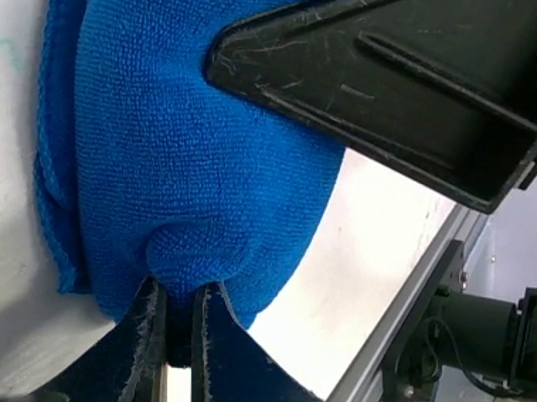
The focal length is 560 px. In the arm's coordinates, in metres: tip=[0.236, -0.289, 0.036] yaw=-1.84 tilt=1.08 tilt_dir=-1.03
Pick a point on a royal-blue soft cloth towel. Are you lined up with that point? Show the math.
Royal-blue soft cloth towel: pixel (176, 183)
Spot straight below the gripper: (106, 264)
Error right in the image ≈ -0.010 m, after correcting for the viewing angle (in raw pixels, the point is right of the landing spot)
Error up in the image ≈ 0.028 m
Image right, in the arm's axes = (cos(yaw), sin(yaw)) = (cos(-1.84), sin(-1.84)) = (-0.266, -0.964)
Image up, in the arm's axes = (-sin(yaw), cos(yaw)) = (0.964, -0.266)
Move = error right × image right + error up × image up = -0.010 × (-0.266, -0.964) + 0.028 × (0.964, -0.266) = (0.030, 0.002) m
Target = tip + move = (0.236, -0.289) + (0.030, 0.002) = (0.266, -0.287) m
Distance to move = √(0.030² + 0.002²) = 0.030 m
Lined up (within 0.02 m)? 0.030 ≥ 0.02, so no
